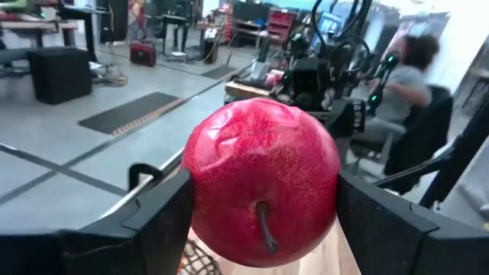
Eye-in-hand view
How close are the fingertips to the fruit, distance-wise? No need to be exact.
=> 15 millimetres.
